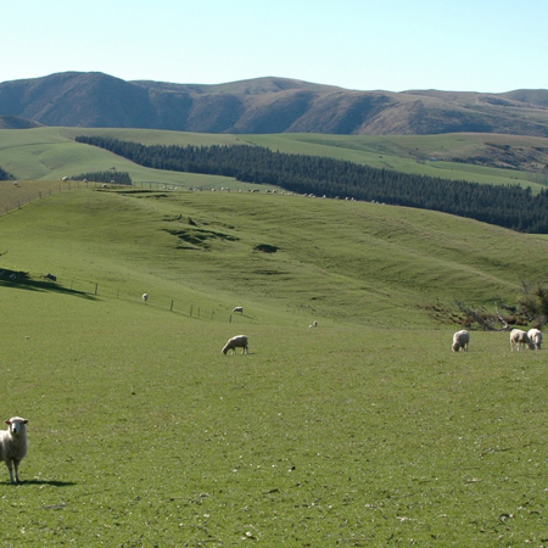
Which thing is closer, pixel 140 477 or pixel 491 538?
pixel 491 538

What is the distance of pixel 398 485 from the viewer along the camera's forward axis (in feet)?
61.2

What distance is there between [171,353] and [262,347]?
5.85 meters

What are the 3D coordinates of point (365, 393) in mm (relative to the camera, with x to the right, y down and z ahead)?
(3598, 4700, 28867)

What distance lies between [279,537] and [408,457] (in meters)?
6.84

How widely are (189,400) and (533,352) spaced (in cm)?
1868

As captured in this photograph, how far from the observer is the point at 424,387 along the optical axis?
29.3 meters

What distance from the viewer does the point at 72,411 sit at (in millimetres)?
27296

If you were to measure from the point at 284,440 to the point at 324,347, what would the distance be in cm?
1827

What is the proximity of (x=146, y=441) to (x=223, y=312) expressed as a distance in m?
44.8

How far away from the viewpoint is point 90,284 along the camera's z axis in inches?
2809

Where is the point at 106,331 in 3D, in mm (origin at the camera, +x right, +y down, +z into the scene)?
(-10712, 3720, 47724)

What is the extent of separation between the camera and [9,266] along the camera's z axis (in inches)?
2957

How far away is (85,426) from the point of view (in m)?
25.3

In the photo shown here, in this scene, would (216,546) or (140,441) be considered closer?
(216,546)

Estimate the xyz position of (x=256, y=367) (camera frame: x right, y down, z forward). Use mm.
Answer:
(-834, 4437, 35206)

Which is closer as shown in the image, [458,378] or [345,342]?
[458,378]

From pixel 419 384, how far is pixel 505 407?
15.6ft

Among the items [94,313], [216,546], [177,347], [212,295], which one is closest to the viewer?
[216,546]

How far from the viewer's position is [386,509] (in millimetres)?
16949

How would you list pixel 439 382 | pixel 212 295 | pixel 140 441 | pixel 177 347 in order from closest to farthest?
pixel 140 441
pixel 439 382
pixel 177 347
pixel 212 295

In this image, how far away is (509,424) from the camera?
23.8m

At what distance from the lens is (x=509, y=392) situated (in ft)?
89.6
